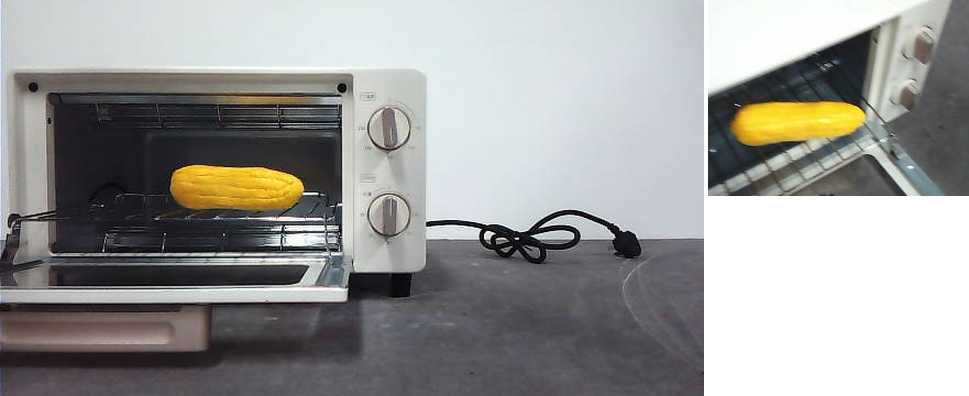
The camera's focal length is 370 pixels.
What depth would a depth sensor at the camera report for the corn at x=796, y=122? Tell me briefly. Close to 357 mm.
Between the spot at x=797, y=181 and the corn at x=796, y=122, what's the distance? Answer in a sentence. My estimate is 91 mm.
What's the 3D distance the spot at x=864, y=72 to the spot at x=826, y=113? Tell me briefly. About 60 mm.
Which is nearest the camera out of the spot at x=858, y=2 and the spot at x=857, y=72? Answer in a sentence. That would be the spot at x=858, y=2.
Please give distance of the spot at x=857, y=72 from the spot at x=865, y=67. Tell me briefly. 16 mm
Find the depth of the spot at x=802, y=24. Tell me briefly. 318 mm from the camera.
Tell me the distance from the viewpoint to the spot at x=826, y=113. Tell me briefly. Depth: 370 mm.
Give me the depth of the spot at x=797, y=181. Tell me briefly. Estimated at 413 mm.
